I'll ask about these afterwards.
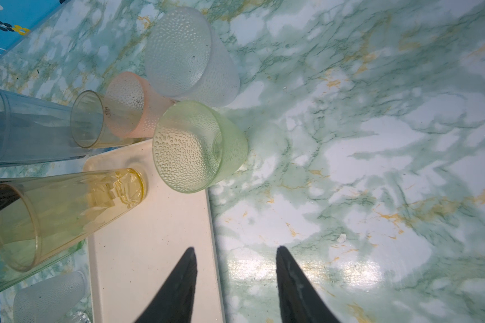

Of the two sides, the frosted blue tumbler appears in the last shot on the left.
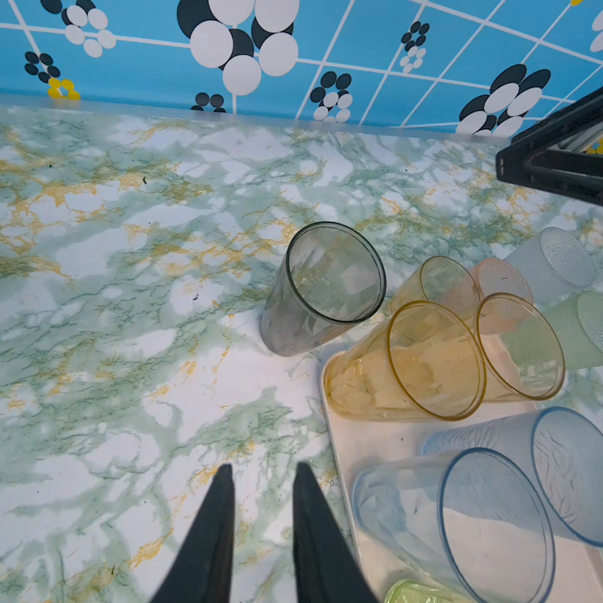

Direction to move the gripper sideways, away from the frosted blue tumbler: left.
